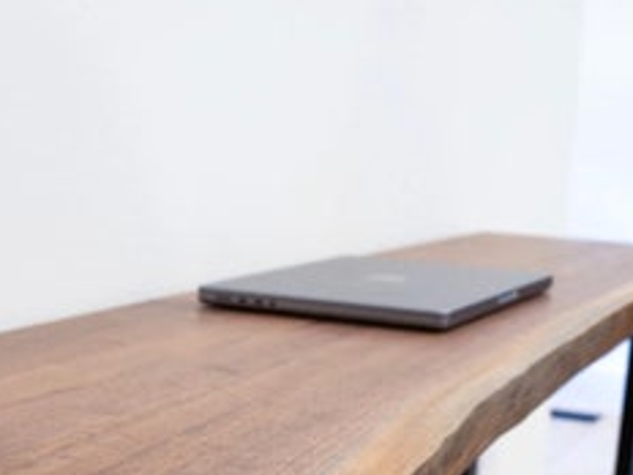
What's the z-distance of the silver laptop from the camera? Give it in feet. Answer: 5.9
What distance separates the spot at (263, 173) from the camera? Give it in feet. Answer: 6.6
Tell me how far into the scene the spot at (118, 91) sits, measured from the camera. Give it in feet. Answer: 5.6
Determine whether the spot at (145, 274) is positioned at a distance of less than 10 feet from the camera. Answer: yep
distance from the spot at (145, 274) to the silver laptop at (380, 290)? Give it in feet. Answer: 0.7
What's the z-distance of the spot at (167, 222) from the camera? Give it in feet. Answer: 6.0
